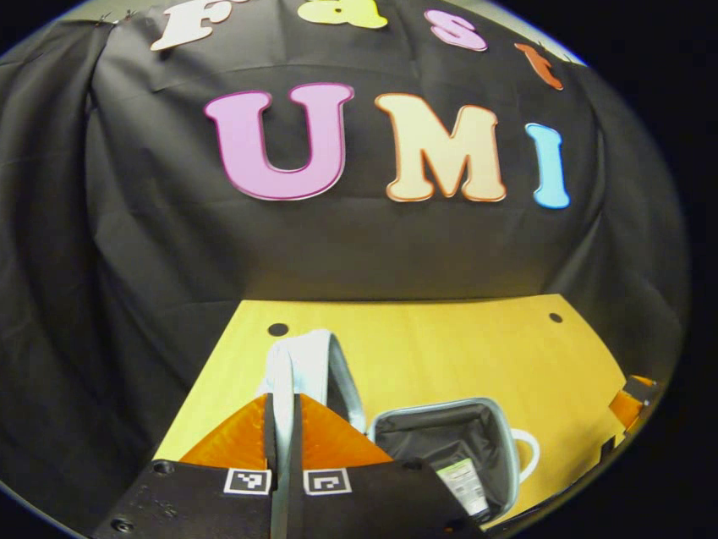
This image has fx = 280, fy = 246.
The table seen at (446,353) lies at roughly 58 centimetres from the camera.
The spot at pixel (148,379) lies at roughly 62 centimetres from the camera.
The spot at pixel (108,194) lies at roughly 46 centimetres from the camera.
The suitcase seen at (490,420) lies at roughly 35 centimetres from the camera.
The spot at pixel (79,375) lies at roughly 34 centimetres from the camera.
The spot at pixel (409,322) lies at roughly 68 centimetres from the camera.
